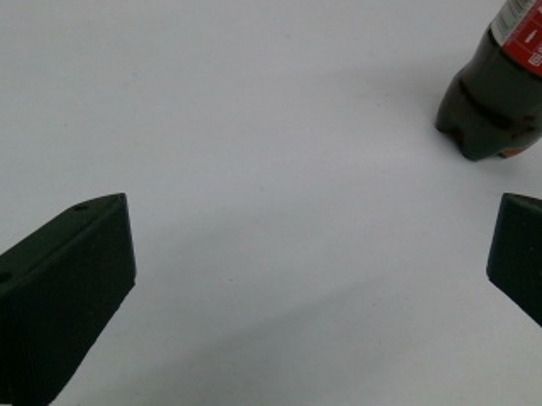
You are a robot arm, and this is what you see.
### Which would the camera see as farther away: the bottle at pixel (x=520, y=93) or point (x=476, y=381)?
The bottle at pixel (x=520, y=93).

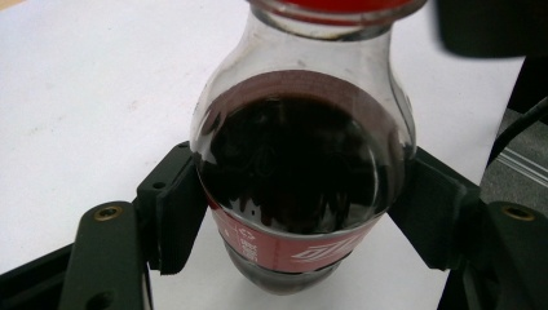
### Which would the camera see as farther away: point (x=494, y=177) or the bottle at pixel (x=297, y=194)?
Point (x=494, y=177).

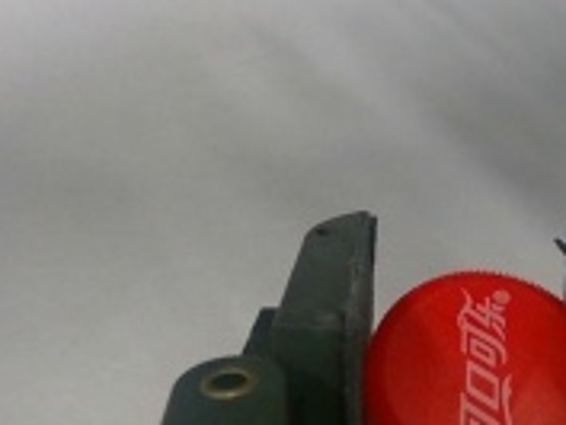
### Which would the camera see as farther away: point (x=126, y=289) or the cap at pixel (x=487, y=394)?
Point (x=126, y=289).

